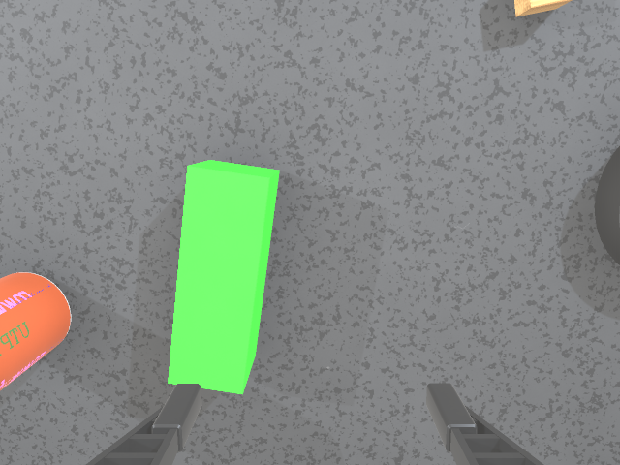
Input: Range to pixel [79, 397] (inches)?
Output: About 12 inches
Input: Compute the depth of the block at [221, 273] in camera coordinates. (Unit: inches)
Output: About 10 inches
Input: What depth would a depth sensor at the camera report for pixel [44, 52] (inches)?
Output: About 11 inches
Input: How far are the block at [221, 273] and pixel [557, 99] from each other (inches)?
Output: About 8 inches
